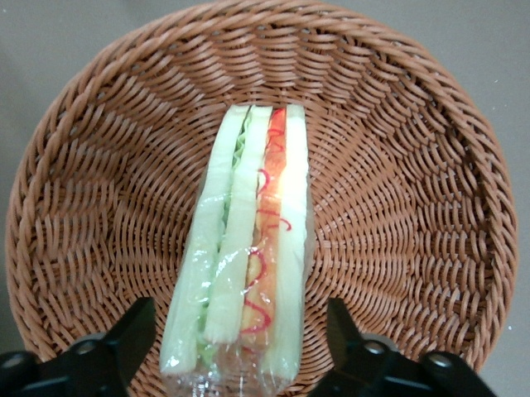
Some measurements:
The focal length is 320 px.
In the wrist camera image, the vertical offset of the wrapped sandwich seen at column 248, row 248 from the gripper's pointing line is 3.8 cm up.
The basket seen at column 414, row 165 is located 14.4 cm from the end effector's fingertips.
To be in line with the wrapped sandwich seen at column 248, row 248, the fingertips should slide 0.4 cm to the right.
